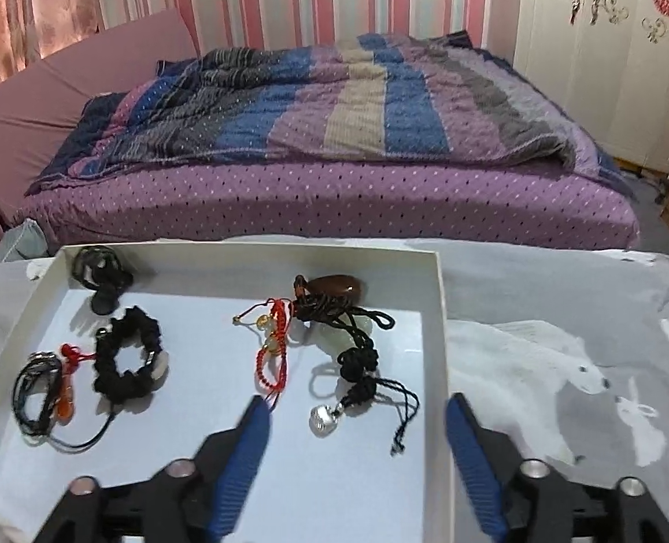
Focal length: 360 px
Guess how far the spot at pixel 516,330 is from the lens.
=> Approximately 8.5 inches.
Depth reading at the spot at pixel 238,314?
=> Approximately 9.5 inches.
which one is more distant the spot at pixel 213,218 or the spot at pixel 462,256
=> The spot at pixel 213,218.
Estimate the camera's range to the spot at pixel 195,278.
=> Approximately 10.2 inches.
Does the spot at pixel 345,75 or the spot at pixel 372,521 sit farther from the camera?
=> The spot at pixel 345,75.
